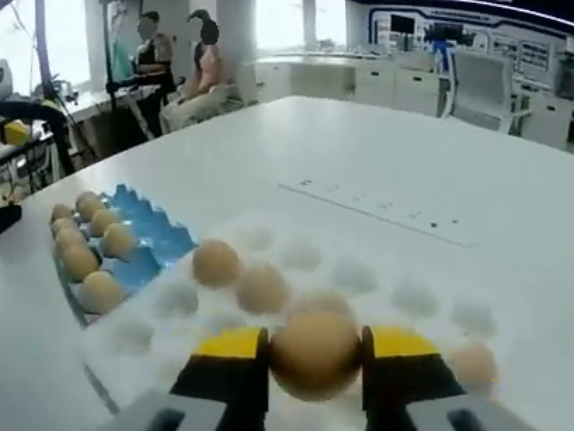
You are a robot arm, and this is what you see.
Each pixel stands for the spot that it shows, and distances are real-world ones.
the point at x=104, y=97 / the point at x=288, y=41 distance:
487.1 centimeters
range to the point at x=222, y=281:
23.4 centimeters
depth to the point at x=347, y=414:
14.1 centimeters
range offset the point at x=104, y=97 behind the point at x=324, y=121:
103.1 centimeters
range to the point at x=77, y=275:
22.8 centimeters
depth of the point at x=288, y=41:
548.4 centimeters
